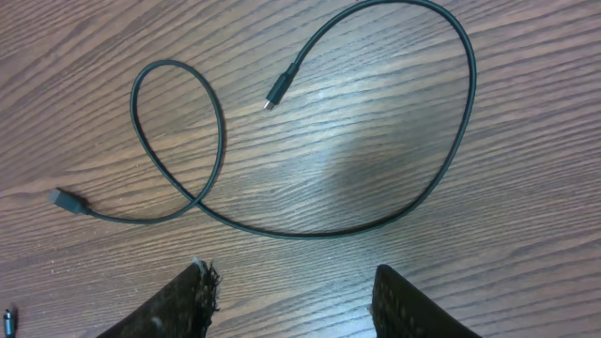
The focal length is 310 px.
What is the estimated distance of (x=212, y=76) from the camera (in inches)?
10.05

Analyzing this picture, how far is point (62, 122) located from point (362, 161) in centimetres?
28.4

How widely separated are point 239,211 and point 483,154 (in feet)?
0.651

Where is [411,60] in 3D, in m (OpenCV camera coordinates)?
(0.084, -0.079, 0.224)

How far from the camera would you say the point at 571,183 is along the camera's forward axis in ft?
0.705

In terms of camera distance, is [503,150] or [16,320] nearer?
[503,150]

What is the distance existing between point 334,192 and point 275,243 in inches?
2.73

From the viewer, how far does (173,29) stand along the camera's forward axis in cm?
25.6

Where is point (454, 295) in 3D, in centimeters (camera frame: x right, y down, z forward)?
(12.5, 10.2, 24.1)

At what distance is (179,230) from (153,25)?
0.182 metres

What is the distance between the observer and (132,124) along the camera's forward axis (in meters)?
0.276

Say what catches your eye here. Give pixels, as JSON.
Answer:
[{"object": "separate cable", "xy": [470, 104]}]

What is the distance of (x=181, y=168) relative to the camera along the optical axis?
0.892 feet

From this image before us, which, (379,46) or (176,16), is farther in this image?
(176,16)

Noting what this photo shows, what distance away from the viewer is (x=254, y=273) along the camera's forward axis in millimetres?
272

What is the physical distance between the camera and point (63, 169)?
29.7 cm

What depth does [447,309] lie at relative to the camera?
244mm

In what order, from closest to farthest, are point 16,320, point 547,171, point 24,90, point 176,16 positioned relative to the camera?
1. point 547,171
2. point 176,16
3. point 24,90
4. point 16,320
